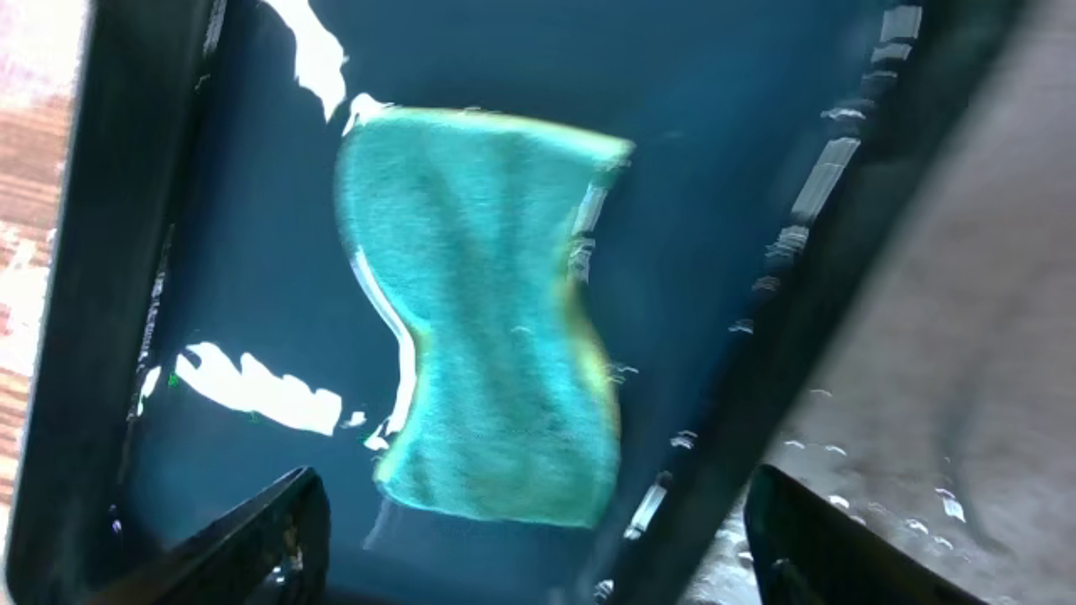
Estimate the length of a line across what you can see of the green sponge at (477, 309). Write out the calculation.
Actual size ≈ 11.8 cm
Endpoints: (470, 518), (485, 113)
Size in pixels = √((485 − 470)² + (518 − 113)²) = 405 px
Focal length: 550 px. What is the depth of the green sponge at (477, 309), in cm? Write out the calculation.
Depth = focal length × actual size ÷ size in pixels = 550 × 11.8 ÷ 405 = 16.0 cm
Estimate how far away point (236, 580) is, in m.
0.07
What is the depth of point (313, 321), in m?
0.18
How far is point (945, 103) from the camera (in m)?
0.17
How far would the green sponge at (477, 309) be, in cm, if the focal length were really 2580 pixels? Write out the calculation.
Depth = focal length × actual size ÷ size in pixels = 2580 × 11.8 ÷ 405 = 75.2 cm
